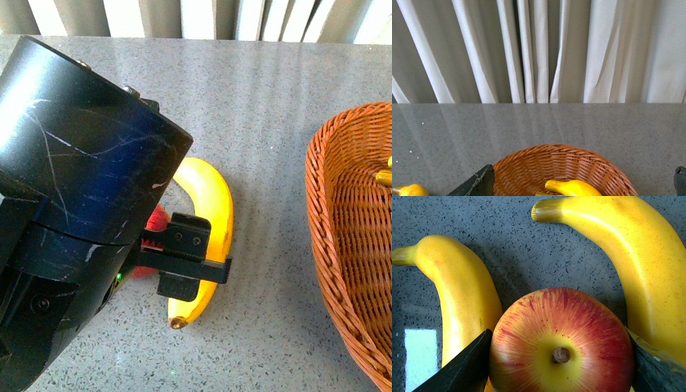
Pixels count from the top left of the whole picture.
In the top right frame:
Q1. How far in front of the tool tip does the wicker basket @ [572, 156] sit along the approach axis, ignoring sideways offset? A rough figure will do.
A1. 0.22 m

